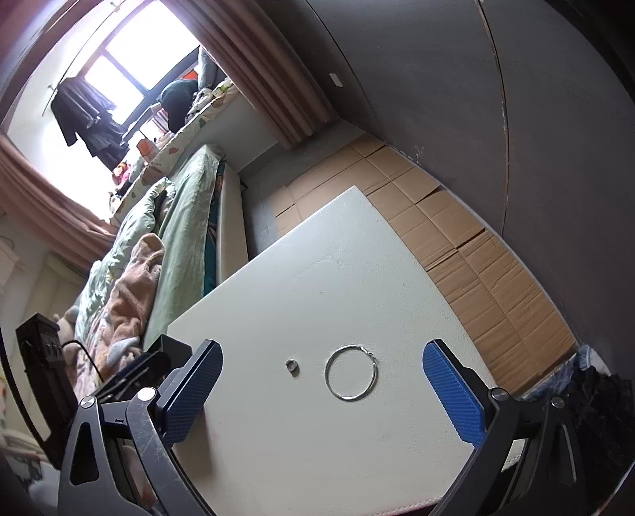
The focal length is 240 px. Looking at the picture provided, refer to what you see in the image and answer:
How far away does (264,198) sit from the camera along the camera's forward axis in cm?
140.9

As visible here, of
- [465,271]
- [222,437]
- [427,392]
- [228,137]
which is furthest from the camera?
[228,137]

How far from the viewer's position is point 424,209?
2.578 feet

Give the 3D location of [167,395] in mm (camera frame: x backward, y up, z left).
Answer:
(-68, -44, 55)

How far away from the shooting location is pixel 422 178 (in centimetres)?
85.9

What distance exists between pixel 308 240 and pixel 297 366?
0.163m

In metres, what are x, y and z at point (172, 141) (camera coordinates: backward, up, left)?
(-1.288, 0.918, 1.038)

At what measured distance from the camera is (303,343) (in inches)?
9.90

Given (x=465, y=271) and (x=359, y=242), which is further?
(x=465, y=271)

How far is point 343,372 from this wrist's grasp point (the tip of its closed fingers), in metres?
0.102

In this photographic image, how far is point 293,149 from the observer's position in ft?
5.148

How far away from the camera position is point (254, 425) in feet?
0.741

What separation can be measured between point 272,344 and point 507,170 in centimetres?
58.8

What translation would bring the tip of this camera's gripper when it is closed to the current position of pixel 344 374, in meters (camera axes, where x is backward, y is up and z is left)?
(-0.082, -0.056, -0.021)

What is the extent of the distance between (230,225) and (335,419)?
97.9cm

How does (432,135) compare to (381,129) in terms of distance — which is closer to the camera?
(432,135)

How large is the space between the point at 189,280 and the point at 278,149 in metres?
1.374

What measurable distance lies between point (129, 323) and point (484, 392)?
2.242 feet

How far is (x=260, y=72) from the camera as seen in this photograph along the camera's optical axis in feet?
3.439

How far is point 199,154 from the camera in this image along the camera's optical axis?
3.880 ft

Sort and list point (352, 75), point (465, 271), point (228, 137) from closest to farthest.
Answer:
point (465, 271) → point (352, 75) → point (228, 137)

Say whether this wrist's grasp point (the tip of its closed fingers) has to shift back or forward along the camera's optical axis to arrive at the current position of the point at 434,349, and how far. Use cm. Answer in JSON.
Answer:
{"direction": "back", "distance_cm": 3.5}

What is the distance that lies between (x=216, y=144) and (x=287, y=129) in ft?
1.690

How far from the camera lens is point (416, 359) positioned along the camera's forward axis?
0.183m

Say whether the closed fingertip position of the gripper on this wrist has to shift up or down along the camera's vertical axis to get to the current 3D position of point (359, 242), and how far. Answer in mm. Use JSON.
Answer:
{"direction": "up", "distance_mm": 72}

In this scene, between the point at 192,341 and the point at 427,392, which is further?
the point at 192,341

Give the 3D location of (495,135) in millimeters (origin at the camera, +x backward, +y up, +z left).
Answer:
(-363, 297, -375)
